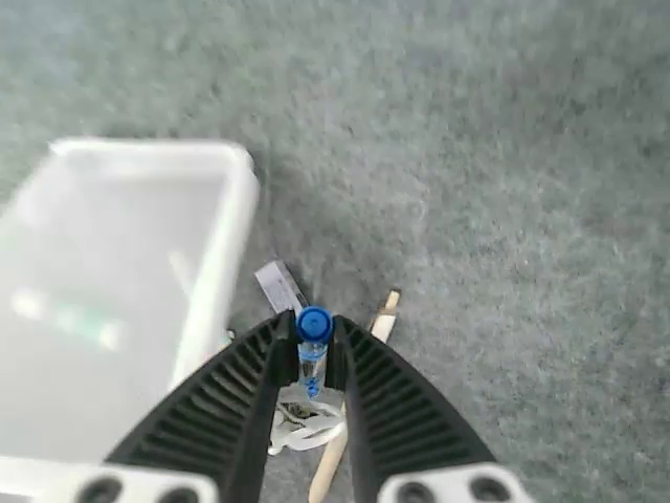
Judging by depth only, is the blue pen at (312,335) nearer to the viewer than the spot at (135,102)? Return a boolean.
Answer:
True
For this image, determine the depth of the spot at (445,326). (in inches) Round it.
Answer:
Estimated at 11 in.
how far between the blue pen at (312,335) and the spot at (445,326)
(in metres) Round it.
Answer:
About 0.17 m apart.
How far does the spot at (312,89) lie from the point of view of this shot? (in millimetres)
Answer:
The spot at (312,89) sits about 286 mm away.
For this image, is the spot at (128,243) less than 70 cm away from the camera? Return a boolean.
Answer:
True
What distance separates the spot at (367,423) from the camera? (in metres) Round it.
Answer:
Close to 0.09 m.
